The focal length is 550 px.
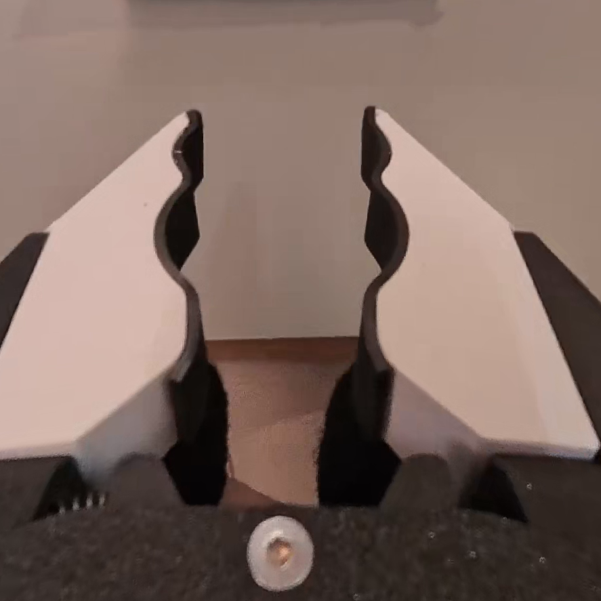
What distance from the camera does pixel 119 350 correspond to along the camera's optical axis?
7.6 centimetres

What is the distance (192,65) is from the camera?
262 millimetres

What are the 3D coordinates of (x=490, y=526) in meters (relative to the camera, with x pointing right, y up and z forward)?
(0.018, -0.020, 0.059)

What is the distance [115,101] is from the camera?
254 mm

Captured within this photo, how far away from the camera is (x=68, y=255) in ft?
0.29

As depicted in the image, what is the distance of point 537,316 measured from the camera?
0.08 m

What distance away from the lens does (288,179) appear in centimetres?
24.1

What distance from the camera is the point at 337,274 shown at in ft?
0.74

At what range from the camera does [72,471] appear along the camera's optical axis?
6.7 centimetres

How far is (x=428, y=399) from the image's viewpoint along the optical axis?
0.07 m
